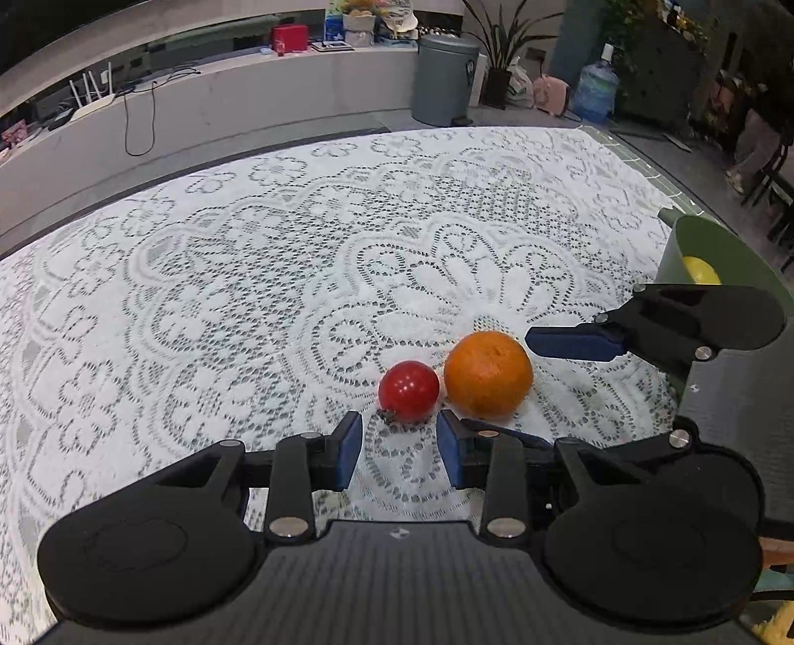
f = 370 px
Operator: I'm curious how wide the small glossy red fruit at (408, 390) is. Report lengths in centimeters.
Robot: About 3.1 cm
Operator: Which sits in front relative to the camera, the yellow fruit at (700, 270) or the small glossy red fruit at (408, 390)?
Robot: The small glossy red fruit
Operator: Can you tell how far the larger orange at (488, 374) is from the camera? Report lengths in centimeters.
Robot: About 17.7 cm
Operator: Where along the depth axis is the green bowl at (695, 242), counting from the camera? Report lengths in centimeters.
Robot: About 24.2 cm
